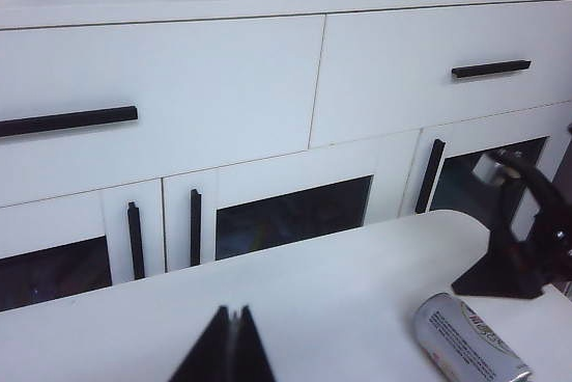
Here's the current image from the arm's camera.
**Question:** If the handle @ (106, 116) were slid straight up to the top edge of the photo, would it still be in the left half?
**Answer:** yes

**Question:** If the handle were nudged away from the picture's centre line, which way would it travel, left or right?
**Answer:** left

